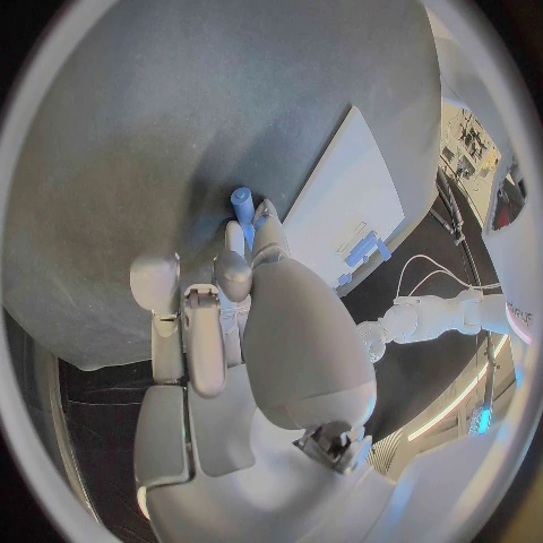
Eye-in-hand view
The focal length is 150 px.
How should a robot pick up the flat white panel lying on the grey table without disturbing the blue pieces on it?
Grip it by its edges and keep it level while lifting so the blue pieces don't slide off.
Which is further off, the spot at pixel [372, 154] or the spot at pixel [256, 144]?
spot at pixel [372, 154]
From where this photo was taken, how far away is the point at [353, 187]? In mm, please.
140
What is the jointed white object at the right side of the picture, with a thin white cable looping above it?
It looks like another white robot arm.
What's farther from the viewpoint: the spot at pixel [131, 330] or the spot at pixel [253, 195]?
spot at pixel [131, 330]
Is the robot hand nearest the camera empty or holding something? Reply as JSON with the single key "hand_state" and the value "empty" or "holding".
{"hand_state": "holding"}
